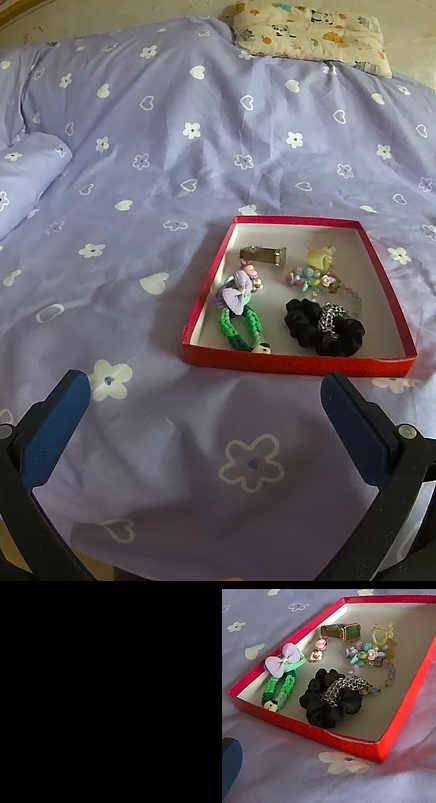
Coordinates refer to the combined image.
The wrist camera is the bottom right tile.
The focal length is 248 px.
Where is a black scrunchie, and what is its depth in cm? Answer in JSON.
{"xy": [325, 706], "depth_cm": 23.6}
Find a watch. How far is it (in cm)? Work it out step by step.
Position in the image: (342, 632)
Opposite edges: (320, 632), (360, 632)
Span in pixels = 360 − 320 = 40 px
Actual span ≈ 6.1 cm
Depth = focal length × actual span / span in pixels = 248 × 6.1 / 40 = 37.8 cm
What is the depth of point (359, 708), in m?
0.24
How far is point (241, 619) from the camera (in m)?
0.52
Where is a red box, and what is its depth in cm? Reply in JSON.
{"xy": [380, 746], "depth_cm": 17.4}
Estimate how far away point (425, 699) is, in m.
0.23
